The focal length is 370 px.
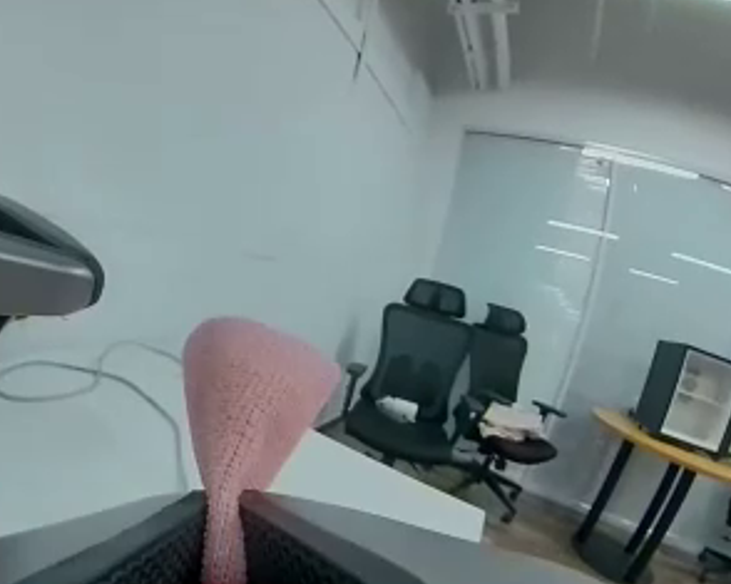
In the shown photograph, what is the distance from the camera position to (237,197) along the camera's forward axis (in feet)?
3.90

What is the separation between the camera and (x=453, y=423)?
2.43 metres

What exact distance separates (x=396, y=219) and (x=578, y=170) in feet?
4.56

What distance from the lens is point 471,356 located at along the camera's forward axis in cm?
251.0

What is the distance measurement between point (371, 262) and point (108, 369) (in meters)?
1.91

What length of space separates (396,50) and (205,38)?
160.5cm

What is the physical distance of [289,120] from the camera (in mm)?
1366

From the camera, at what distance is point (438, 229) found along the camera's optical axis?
9.638ft

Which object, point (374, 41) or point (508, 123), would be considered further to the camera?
point (508, 123)

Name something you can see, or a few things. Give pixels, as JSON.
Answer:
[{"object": "strip", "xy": [227, 575]}, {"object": "cloth", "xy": [249, 401]}]

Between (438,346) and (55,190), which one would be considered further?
(438,346)

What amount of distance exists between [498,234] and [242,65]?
7.406 ft

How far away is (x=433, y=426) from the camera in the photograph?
82.70 inches

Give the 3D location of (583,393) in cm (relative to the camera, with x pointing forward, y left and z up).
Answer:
(263.5, -156.9, -68.5)

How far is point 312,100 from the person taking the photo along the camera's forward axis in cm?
147.7

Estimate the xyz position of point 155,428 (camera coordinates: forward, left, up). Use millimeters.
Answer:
(522, 331, -229)

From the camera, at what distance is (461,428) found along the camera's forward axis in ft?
6.64

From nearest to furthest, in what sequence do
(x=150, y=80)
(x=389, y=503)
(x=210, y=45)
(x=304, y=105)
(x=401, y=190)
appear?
1. (x=389, y=503)
2. (x=150, y=80)
3. (x=210, y=45)
4. (x=304, y=105)
5. (x=401, y=190)
